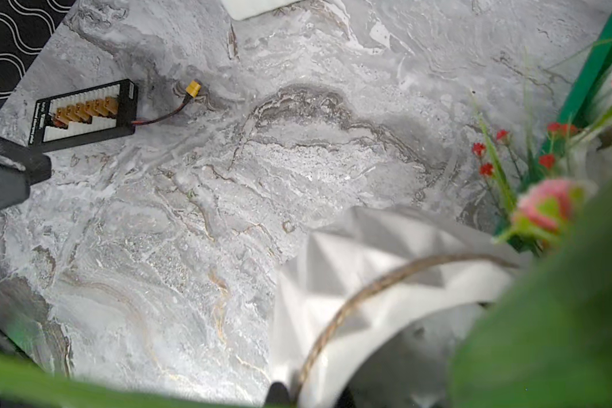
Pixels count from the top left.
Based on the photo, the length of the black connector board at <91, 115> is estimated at 14.3 cm.
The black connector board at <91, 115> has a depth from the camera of 48.0 cm.
